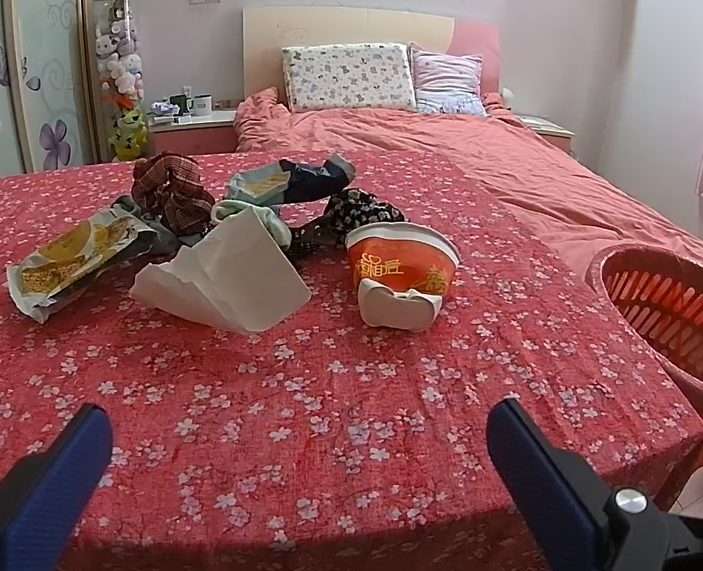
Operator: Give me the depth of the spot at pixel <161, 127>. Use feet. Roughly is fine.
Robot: 6
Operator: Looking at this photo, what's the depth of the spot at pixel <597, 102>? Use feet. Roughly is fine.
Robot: 9
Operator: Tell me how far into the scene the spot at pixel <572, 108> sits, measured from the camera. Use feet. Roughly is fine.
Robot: 9
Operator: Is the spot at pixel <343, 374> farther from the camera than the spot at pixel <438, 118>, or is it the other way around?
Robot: spot at pixel <438, 118>
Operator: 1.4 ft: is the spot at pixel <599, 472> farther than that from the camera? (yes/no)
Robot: No
